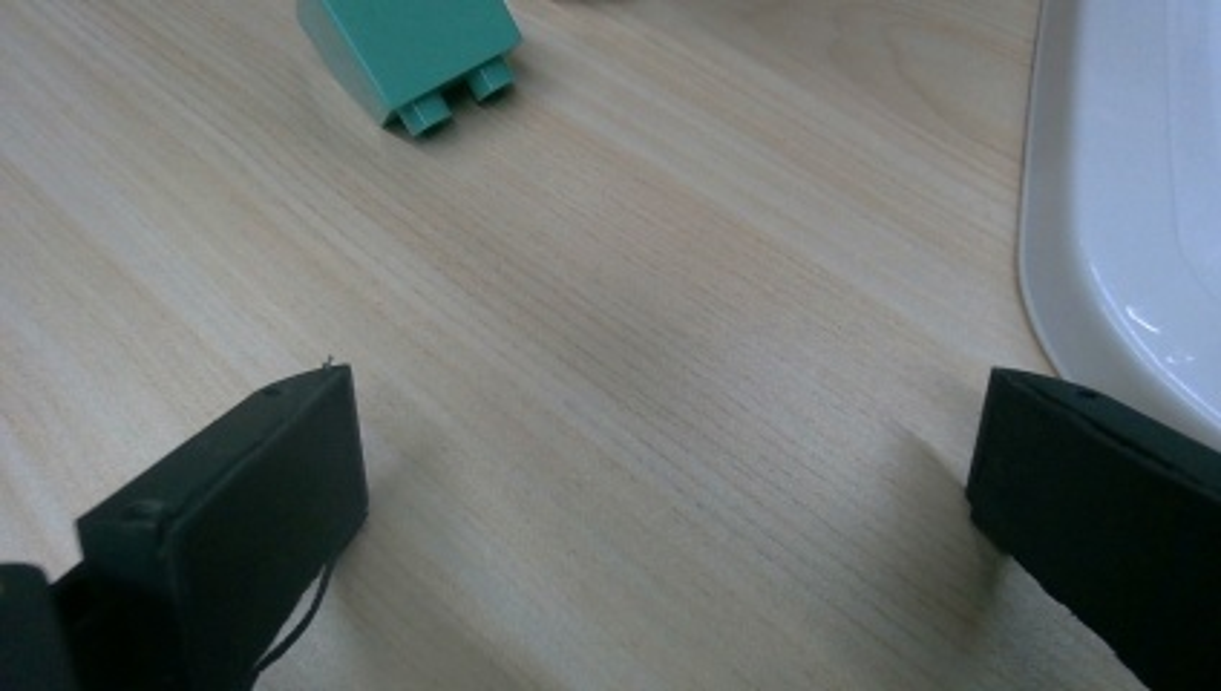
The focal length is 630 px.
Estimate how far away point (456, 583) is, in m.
0.092
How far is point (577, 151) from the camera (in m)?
0.130
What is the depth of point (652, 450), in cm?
10.1
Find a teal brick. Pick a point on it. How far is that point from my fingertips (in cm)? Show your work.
Where the fingertips would meet: at (658, 381), depth ≈ 11.2 cm
Teal brick: at (410, 50), depth ≈ 12.0 cm
Ahead = object depth - fingertip depth = 12.0 - 11.2 = 0.8 cm
Right of the fingertips ≈ -4.7 cm
Down from the fingertips ≈ -6.3 cm
Total distance = √(ahead² + right² + down²) = √(0.8² + (-4.7)² + (-6.3)²) = 7.9 cm
